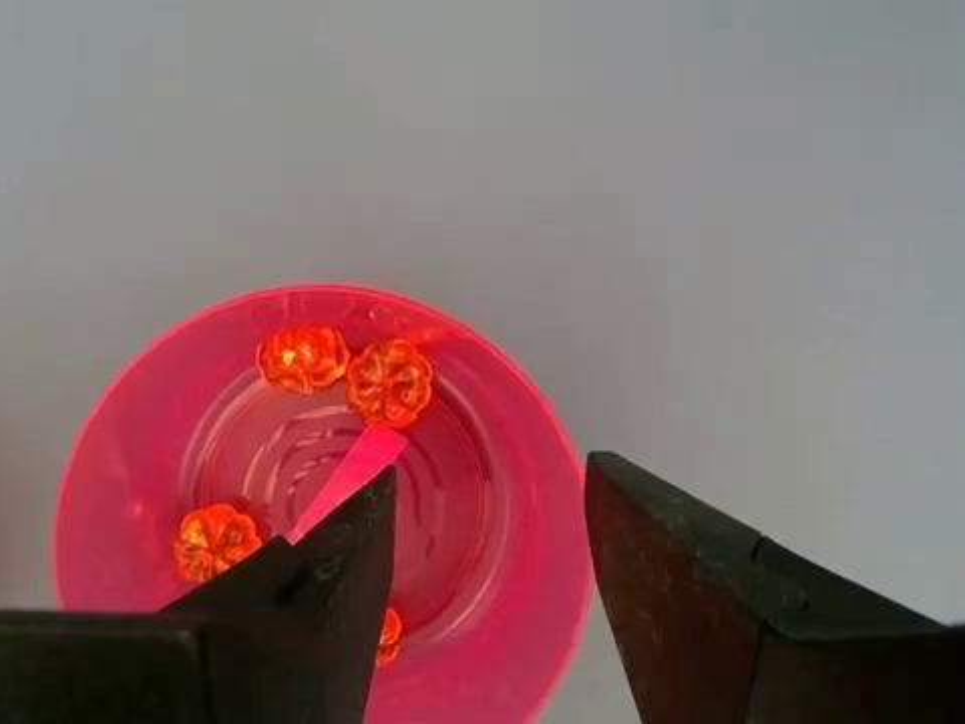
To slip past the orange bead near (304, 354) without contact, should the gripper travel along the left or right part of the frame?
[1] right
[2] left
1
Turn this picture through a full turn: is the orange bead near (304, 354) then on the left or right of it?
[1] left
[2] right
1
